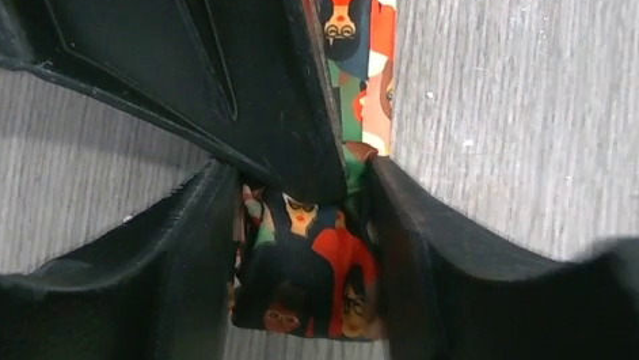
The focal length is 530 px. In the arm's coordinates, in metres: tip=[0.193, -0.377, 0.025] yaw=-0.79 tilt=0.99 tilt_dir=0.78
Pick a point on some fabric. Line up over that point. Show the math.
Fabric: at (308, 258)
Where the gripper would land: (302, 167)
Offset right in the picture ≈ 0.002 m
Offset up in the picture ≈ -0.023 m
Picture right, in the arm's axes = (cos(yaw), sin(yaw)) = (cos(-0.79), sin(-0.79)) = (0.704, -0.710)
Picture up, in the arm's axes = (-sin(yaw), cos(yaw)) = (0.710, 0.704)
Move = offset right × picture right + offset up × picture up = 0.002 × (0.704, -0.710) + (-0.023) × (0.710, 0.704) = (-0.015, -0.018) m
Target = tip + move = (0.193, -0.377) + (-0.015, -0.018) = (0.178, -0.395) m
Length of the move = √((-0.015)² + (-0.018)²) = 0.023 m
Lined up to begin with (within 0.02 m)? 0.023 ≥ 0.02, so no
